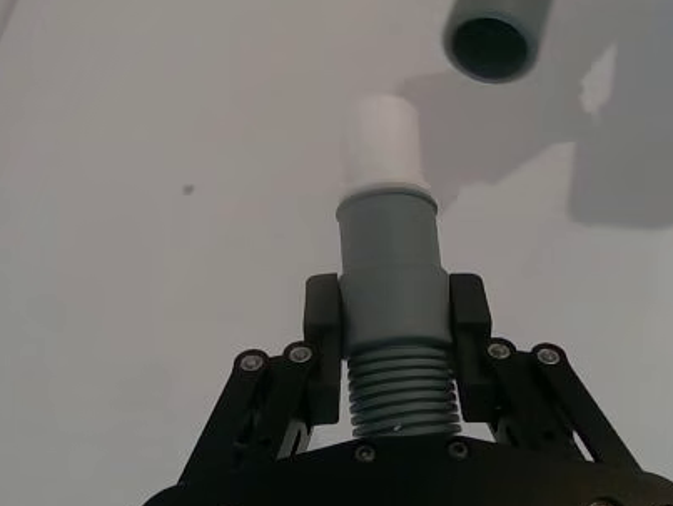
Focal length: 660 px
<question>depth of the surface at column 433, row 471
A: 10.2 centimetres
B: 16.0 centimetres
C: 25.2 centimetres
D: 6.5 centimetres</question>
<answer>A</answer>
<question>depth of the surface at column 640, row 301
A: 27.9 centimetres
B: 46.3 centimetres</question>
<answer>A</answer>
<question>depth of the surface at column 663, row 331
A: 16.3 centimetres
B: 27.1 centimetres
C: 45.2 centimetres
D: 9.8 centimetres</question>
<answer>B</answer>
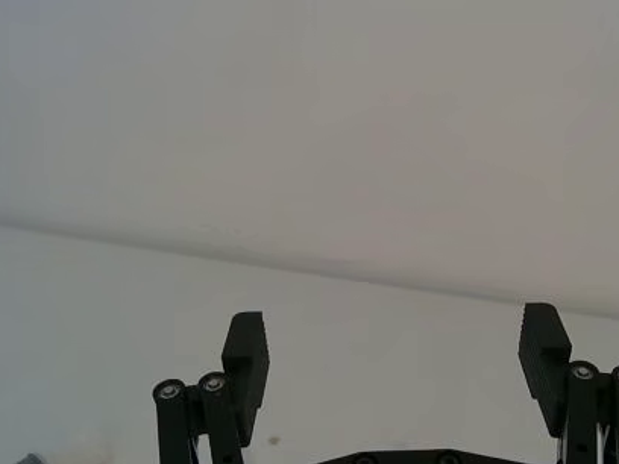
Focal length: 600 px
<question>depth of the surface at column 223, row 261
A: 94.8 centimetres
B: 188.4 centimetres
C: 47.7 centimetres</question>
<answer>C</answer>
<question>depth of the surface at column 399, row 346
A: 37.8 centimetres
B: 80.5 centimetres
C: 8.3 centimetres
D: 17.7 centimetres</question>
<answer>A</answer>
<question>depth of the surface at column 465, row 401
A: 64.9 centimetres
B: 33.6 centimetres</question>
<answer>B</answer>
